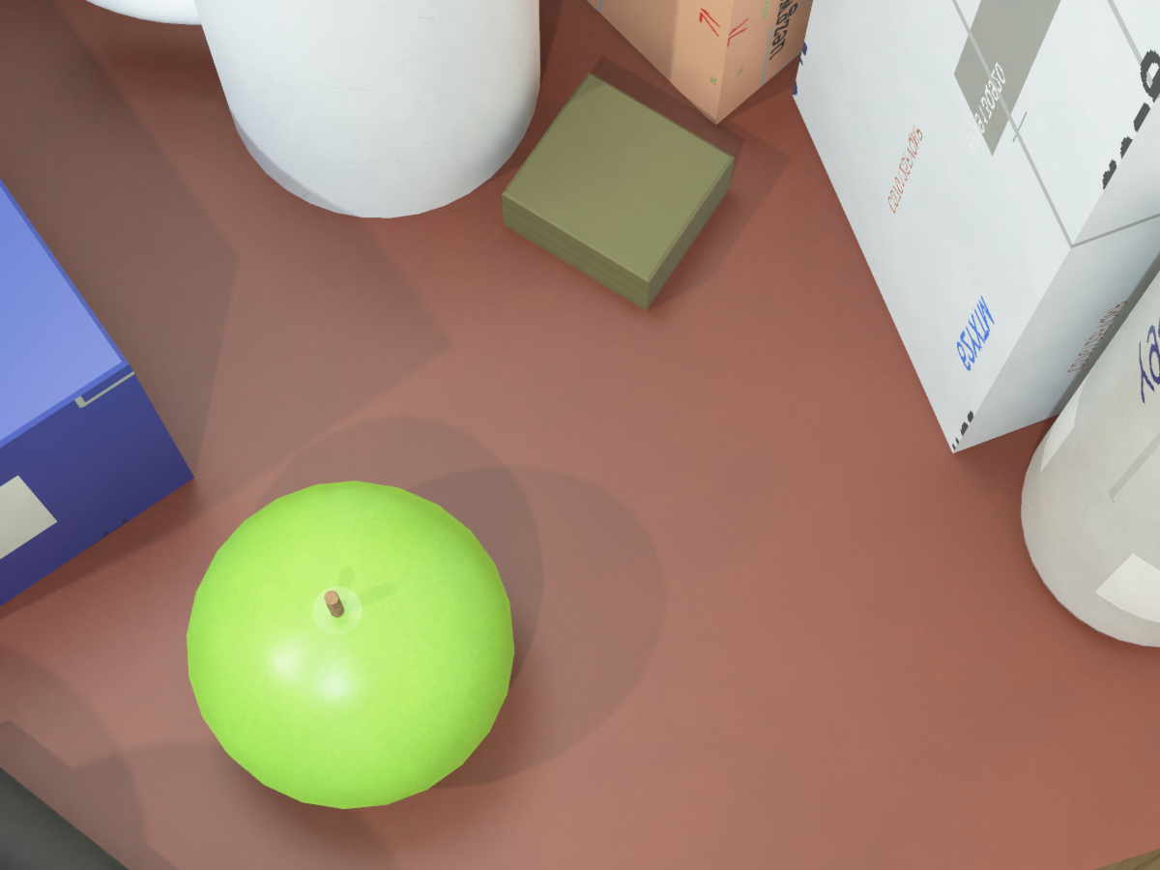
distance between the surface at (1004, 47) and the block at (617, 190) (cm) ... 12.2
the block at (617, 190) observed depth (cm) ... 45.0
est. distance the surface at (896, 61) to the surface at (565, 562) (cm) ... 11.9
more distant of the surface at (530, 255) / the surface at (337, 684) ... surface at (530, 255)
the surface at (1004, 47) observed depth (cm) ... 34.3
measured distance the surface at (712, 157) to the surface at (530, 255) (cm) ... 4.4
